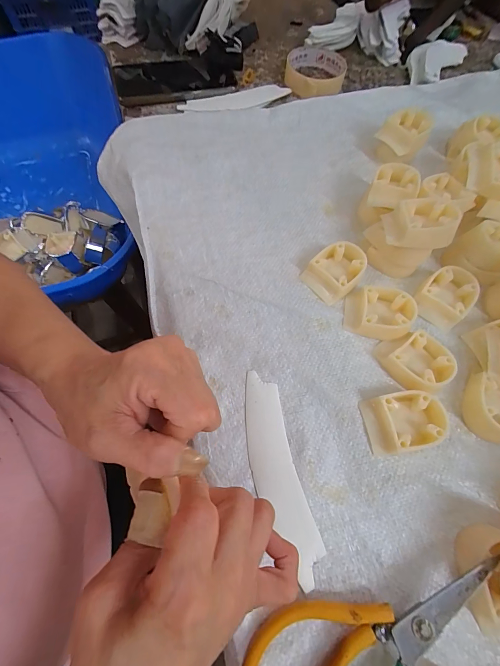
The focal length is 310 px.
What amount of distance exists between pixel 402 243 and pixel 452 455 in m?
0.188

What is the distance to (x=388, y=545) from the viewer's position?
0.751ft

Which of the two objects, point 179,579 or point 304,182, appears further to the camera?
point 304,182

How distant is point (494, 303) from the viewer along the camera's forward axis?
307mm

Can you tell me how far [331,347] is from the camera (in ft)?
0.945

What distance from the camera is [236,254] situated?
320 millimetres

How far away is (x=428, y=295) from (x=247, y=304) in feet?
0.579

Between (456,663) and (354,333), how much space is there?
237 millimetres

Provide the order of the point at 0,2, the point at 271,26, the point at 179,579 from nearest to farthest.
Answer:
the point at 179,579, the point at 271,26, the point at 0,2

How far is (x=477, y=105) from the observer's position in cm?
43.7

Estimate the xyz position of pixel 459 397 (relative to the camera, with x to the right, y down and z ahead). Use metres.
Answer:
(0.188, 0.058, 0.276)

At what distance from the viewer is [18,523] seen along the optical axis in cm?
18.9

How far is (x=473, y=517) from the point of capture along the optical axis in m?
0.238

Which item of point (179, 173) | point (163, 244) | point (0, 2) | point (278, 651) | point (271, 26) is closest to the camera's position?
point (278, 651)

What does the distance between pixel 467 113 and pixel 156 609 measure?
24.60 inches

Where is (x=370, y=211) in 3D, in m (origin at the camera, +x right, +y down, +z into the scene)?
(0.127, -0.129, 0.324)

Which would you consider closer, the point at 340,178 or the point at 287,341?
the point at 287,341

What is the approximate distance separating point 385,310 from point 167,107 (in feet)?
1.246

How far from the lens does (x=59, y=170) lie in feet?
2.273

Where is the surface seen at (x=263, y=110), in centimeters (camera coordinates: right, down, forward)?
(1.9, -30.4, 41.6)

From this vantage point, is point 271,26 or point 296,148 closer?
point 296,148

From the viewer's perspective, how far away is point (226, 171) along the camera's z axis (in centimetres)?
36.6

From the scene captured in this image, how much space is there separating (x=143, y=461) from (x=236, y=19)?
0.635 m
